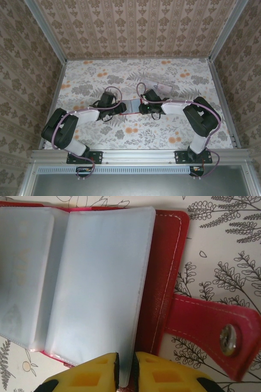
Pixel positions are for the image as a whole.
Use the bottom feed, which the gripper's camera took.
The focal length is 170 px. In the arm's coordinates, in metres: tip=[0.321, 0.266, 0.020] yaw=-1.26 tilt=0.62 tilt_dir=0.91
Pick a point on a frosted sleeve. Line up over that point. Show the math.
Frosted sleeve: pixel (110, 287)
Spot straight below the gripper: (126, 359)
Error right in the image ~ -0.005 m
Error up in the image ~ 0.040 m
Image right, in the arm's axes = (cos(yaw), sin(yaw)) = (cos(-1.26), sin(-1.26)) = (0.306, -0.952)
Image up, in the arm's axes = (-sin(yaw), cos(yaw)) = (0.952, 0.306)
Move = error right * image right + error up * image up = -0.005 * (0.306, -0.952) + 0.040 * (0.952, 0.306) = (0.037, 0.017) m
Goal = tip + move = (0.321, 0.266) + (0.037, 0.017) = (0.358, 0.283) m
Length of the move = sqrt(0.037**2 + 0.017**2) = 0.041 m
Lined up before moving (within 0.02 m)? 0.041 >= 0.02, so no
